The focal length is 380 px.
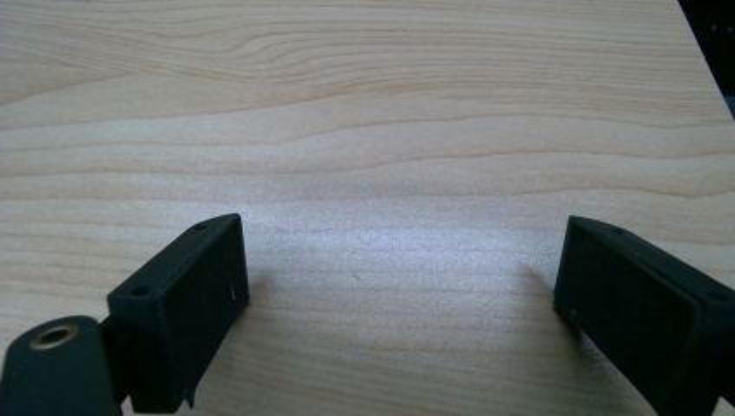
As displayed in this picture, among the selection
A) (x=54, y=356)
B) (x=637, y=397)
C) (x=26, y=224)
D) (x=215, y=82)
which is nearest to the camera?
(x=54, y=356)

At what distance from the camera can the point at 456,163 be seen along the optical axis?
0.121m

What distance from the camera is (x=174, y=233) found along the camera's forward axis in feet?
0.357

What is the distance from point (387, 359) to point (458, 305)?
0.076 ft

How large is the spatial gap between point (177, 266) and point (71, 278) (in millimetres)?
63

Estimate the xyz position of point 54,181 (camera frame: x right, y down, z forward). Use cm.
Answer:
(-9.8, -0.8, 11.7)

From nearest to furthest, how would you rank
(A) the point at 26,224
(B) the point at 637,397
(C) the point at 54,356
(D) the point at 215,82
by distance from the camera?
(C) the point at 54,356 < (B) the point at 637,397 < (A) the point at 26,224 < (D) the point at 215,82

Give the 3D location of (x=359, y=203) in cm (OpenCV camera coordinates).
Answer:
(-0.2, -0.1, 11.4)

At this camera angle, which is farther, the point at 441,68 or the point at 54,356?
the point at 441,68

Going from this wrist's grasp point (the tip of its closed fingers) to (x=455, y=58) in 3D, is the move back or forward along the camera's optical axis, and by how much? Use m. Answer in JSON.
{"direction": "forward", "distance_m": 0.031}

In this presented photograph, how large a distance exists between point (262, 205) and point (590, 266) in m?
0.086

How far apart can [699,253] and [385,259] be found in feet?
0.293

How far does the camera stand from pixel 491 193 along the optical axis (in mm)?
115

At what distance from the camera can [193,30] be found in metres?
0.152

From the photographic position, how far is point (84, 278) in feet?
0.336

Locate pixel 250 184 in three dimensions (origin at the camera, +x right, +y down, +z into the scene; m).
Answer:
(-0.036, -0.007, 0.117)

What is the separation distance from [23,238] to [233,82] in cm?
8.0

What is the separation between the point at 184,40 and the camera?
0.149 meters

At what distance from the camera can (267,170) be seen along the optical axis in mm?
119

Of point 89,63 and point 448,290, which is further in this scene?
point 89,63

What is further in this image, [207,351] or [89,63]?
[89,63]

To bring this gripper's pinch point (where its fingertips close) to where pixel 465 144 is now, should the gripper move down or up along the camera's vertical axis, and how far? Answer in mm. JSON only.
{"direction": "up", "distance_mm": 27}

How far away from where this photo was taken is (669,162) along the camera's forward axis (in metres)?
0.121

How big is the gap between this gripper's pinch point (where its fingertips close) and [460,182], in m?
0.025

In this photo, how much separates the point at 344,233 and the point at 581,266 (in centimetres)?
6.0

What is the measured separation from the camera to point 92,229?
0.358ft

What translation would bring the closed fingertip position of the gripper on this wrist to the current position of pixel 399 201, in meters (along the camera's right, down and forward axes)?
(0.001, -0.008, 0.002)
